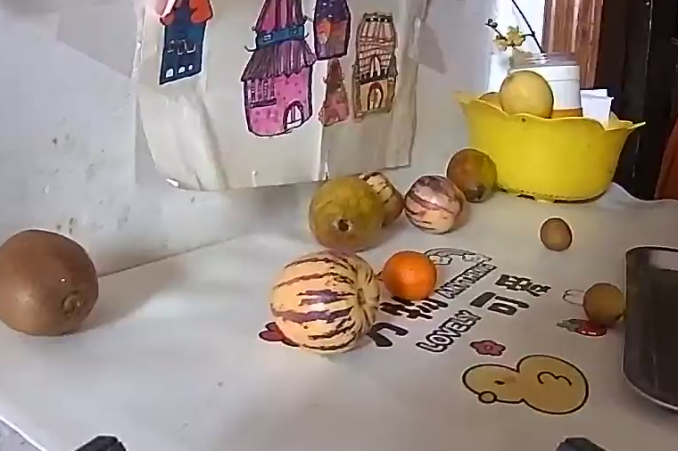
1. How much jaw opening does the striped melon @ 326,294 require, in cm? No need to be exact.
It measures about 5 cm.
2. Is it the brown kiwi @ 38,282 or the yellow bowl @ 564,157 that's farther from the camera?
It would be the yellow bowl.
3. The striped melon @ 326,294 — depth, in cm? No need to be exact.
Looks like 30 cm.
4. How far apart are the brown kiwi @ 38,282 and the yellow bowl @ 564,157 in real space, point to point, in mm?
My estimate is 539 mm.
